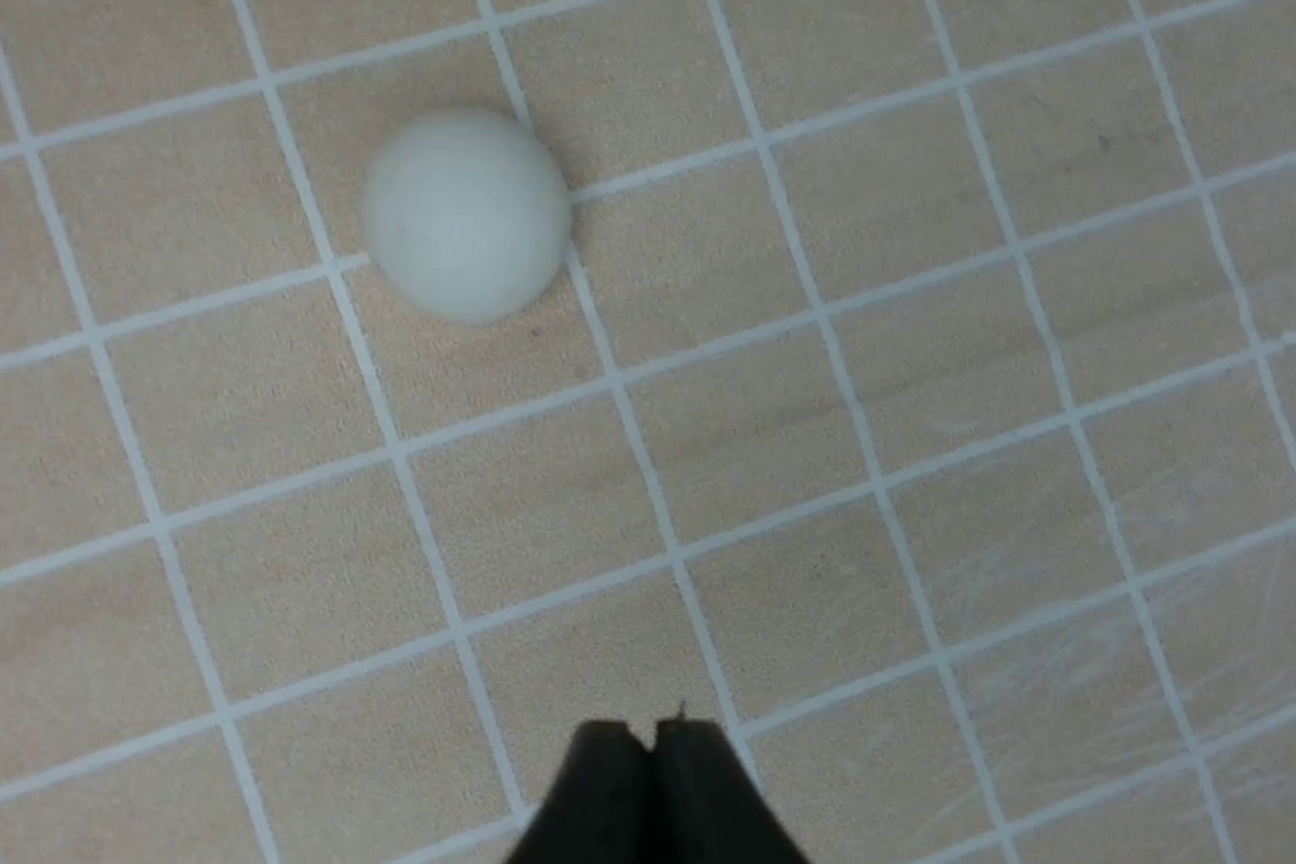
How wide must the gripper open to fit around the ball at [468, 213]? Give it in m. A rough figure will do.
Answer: 0.04 meters
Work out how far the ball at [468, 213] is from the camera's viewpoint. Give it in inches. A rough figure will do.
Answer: 9 inches
